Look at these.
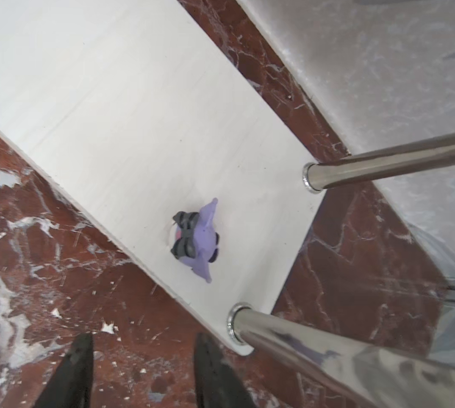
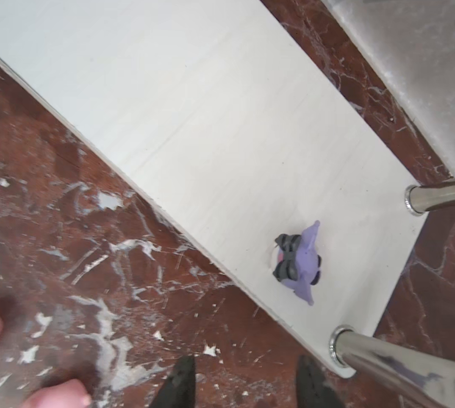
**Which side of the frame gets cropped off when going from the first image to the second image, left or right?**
Right.

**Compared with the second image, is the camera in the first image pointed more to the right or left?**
Right.

